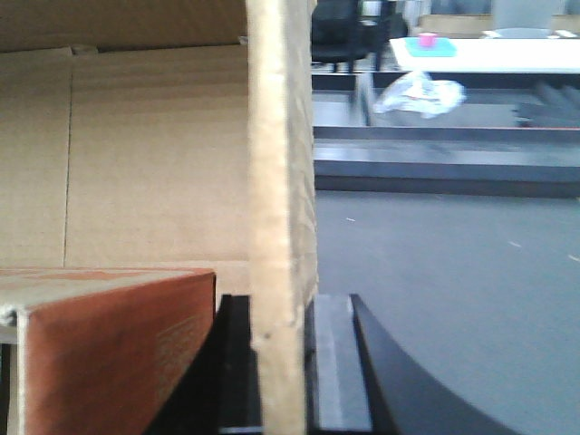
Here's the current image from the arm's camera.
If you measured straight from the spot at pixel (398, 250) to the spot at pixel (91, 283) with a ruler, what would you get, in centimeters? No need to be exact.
roughly 66 cm
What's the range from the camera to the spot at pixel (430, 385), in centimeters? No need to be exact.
roughly 7 cm
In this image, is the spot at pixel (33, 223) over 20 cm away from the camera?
yes
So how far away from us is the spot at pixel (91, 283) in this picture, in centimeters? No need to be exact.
roughly 16 cm
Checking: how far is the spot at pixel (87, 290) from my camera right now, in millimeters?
roughly 131 mm
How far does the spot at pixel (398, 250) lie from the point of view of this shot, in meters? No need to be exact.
roughly 0.77 m
